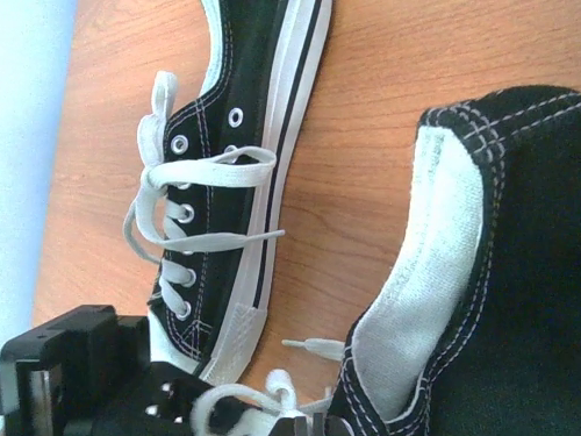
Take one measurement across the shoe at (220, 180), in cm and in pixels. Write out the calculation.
Physical size ≈ 6.9 cm
Endpoints: (144, 164), (281, 194)
Apparent size = √((281 − 144)² + (194 − 164)²) = 140 px
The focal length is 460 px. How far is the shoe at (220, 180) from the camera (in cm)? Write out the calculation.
Depth = focal length × physical size ÷ apparent size = 460 × 6.9 ÷ 140 = 22.7 cm
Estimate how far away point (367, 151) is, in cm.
19.9
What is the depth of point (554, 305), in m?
0.108
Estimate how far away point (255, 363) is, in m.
0.249
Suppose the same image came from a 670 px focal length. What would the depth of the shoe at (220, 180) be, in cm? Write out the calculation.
Depth = focal length × physical size ÷ apparent size = 670 × 6.9 ÷ 140 = 33.0 cm
